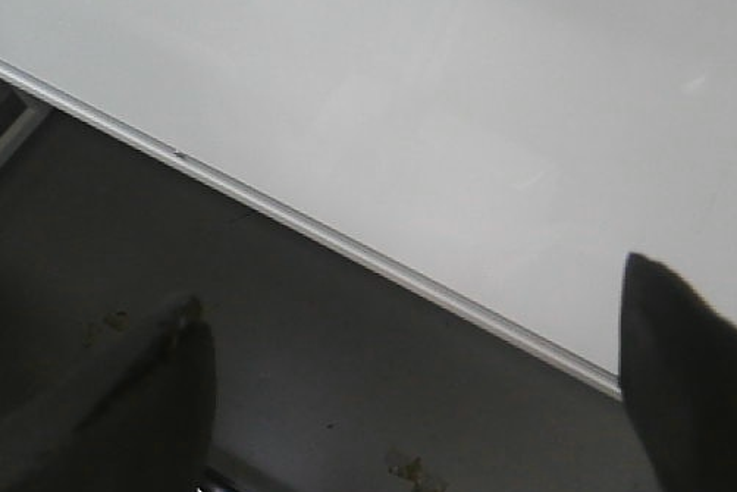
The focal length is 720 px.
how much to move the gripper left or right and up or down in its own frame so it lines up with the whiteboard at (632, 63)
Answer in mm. Right: 115 mm, then down: 25 mm
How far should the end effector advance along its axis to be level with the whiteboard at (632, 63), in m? 0.280 m
